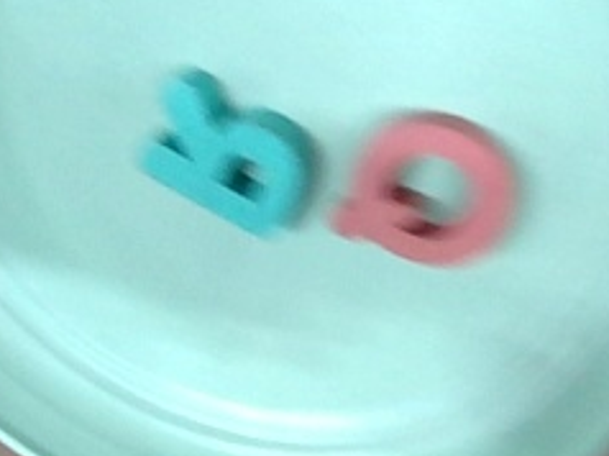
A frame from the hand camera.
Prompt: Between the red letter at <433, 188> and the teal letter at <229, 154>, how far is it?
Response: approximately 4.3 cm

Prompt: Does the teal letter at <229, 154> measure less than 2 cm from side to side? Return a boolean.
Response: false

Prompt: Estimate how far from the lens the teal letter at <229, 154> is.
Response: approximately 20.7 cm

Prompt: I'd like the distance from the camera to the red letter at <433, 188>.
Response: approximately 20.5 cm

